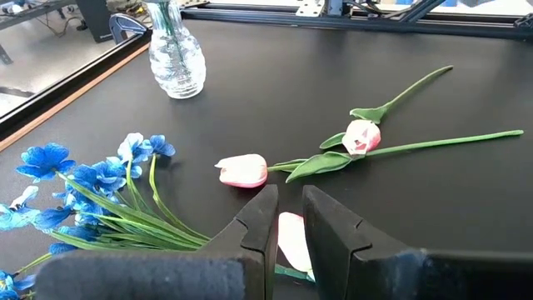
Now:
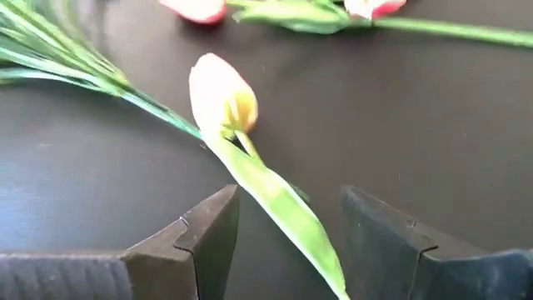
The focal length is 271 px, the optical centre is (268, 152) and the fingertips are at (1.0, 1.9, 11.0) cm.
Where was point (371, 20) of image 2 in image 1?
[365, 154]
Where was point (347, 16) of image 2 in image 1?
[349, 156]
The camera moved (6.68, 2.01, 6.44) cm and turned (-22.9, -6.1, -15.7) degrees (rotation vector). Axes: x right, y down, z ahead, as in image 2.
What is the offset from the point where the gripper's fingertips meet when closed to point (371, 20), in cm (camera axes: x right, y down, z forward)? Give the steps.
In image 1: (365, 154)
Lens distortion: small
Corrected for the turn = (365, 154) rotated by (22.9, 6.1, 15.7) degrees = (417, 74)
Disparity in y = 74 − 20 = 54 px
Pixels from centre = 74 − 152 = -78 px
Depth = (focal length × move down − pixels from centre × move ahead) ÷ disparity = (271 × 2.01 − (-78) × 6.44) ÷ 54 = (544.71 − (-502.32)) ÷ 54 = 1047.03 ÷ 54 = 19.4 cm
Right of the camera ≈ 7.5 cm
Down from the camera ≈ -9.6 cm
Offset = (right, down, depth) − fingertips = (7.5, -9.6, 19.4) − (1.0, 1.9, 11.0) = (6.5, -11.5, 8.4) cm
Between the fingers? no
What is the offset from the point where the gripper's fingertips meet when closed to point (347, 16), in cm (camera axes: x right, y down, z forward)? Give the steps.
In image 1: (349, 156)
Lens distortion: small
Corrected for the turn = (349, 156) rotated by (22.9, 6.1, 15.7) degrees = (399, 71)
Disparity in y = 71 − 16 = 55 px
Pixels from centre = 71 − 152 = -81 px
Depth = (focal length × move down − pixels from centre × move ahead) ÷ disparity = (271 × 2.01 − (-81) × 6.44) ÷ 55 = (544.71 − (-521.64)) ÷ 55 = 1066.35 ÷ 55 = 19.4 cm
Right of the camera ≈ 5.8 cm
Down from the camera ≈ -9.8 cm
Offset = (right, down, depth) − fingertips = (5.8, -9.8, 19.4) − (1.0, 1.9, 11.0) = (4.8, -11.7, 8.4) cm
Between the fingers? no
